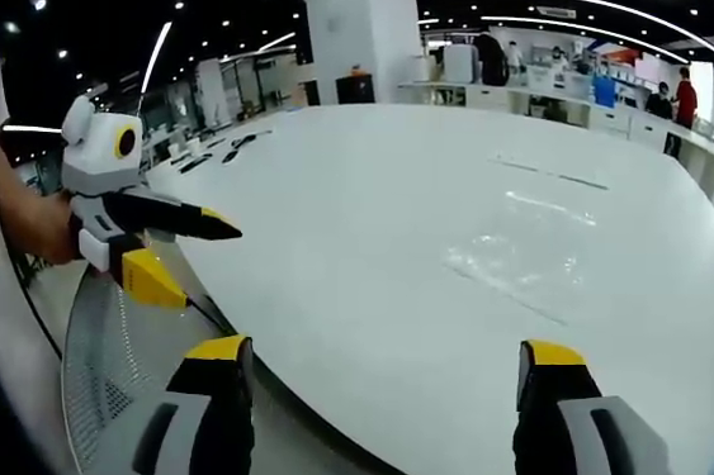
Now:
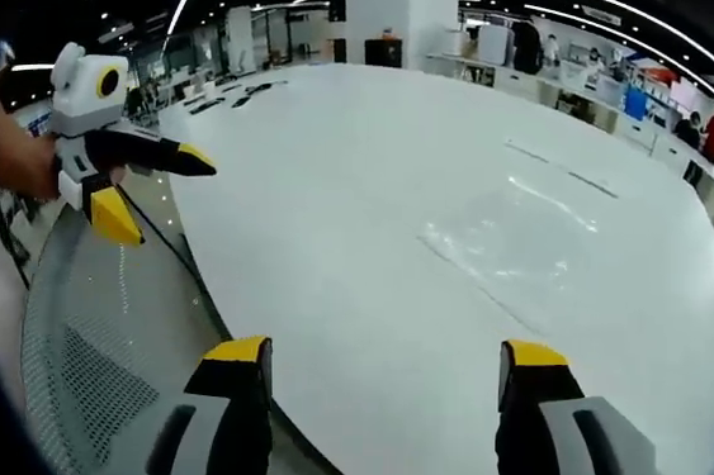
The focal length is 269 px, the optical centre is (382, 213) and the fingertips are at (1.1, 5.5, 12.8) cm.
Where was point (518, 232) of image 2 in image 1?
[527, 240]
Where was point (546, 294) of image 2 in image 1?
[566, 290]
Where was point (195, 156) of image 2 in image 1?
[220, 219]
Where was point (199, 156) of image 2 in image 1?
[223, 219]
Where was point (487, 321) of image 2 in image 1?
[518, 324]
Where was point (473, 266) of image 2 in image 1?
[496, 279]
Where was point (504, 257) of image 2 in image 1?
[521, 265]
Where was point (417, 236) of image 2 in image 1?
[442, 263]
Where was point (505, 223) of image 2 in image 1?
[513, 234]
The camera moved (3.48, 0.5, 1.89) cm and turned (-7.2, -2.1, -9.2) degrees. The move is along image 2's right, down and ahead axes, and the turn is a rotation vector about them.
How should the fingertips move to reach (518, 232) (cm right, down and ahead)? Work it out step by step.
In image 1: (527, 240)
Lens distortion: too large to triangulate
Depth by eye ~ 30.8 cm
Right of the camera ~ 17.0 cm
Down from the camera ~ 2.4 cm
From the fingertips = (right, down, depth) - fingertips = (17.0, 2.4, 30.8) - (1.1, 5.5, 12.8) = (15.9, -3.1, 18.0) cm
Between the fingers? no
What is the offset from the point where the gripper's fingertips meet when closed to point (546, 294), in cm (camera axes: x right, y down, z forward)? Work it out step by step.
In image 1: (566, 290)
Lens distortion: too large to triangulate
Depth by eye ~ 23.3 cm
Right of the camera ~ 17.1 cm
Down from the camera ~ 8.5 cm
From the fingertips = (right, down, depth) - fingertips = (17.1, 8.5, 23.3) - (1.1, 5.5, 12.8) = (16.0, 3.0, 10.5) cm
Between the fingers? no
